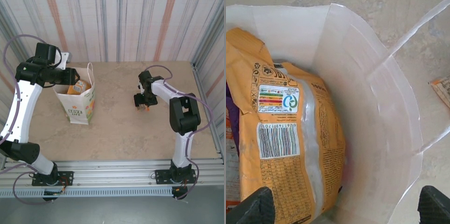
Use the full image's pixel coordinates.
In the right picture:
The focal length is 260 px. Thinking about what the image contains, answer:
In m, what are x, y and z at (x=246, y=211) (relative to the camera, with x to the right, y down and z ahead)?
(-0.027, 0.029, 0.077)

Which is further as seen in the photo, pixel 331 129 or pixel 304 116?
pixel 331 129

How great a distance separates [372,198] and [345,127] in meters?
0.104

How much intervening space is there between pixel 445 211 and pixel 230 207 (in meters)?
0.250

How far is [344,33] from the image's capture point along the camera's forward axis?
20.7 centimetres

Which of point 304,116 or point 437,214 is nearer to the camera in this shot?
point 437,214

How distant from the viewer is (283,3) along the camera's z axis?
0.462 meters

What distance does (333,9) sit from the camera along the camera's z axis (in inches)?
7.50

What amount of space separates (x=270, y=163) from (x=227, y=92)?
9.4 centimetres

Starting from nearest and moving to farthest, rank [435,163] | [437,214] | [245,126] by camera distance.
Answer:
[437,214]
[245,126]
[435,163]

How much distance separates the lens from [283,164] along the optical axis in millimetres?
219

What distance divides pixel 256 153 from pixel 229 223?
13.1cm

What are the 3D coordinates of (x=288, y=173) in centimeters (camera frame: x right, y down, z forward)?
(-4.2, 5.2, 22.0)

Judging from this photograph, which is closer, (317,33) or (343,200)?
(317,33)

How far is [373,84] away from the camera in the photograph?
0.728ft

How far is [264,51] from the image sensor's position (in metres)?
0.219

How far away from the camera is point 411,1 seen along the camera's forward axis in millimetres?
526

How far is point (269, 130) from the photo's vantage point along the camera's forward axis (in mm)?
214

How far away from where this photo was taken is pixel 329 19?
0.662 feet

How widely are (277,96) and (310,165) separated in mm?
71

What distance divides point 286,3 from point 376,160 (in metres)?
0.350

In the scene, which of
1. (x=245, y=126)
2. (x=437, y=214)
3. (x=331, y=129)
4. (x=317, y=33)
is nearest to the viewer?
(x=437, y=214)

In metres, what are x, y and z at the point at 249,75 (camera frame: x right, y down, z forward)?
(-0.068, -0.028, 0.201)
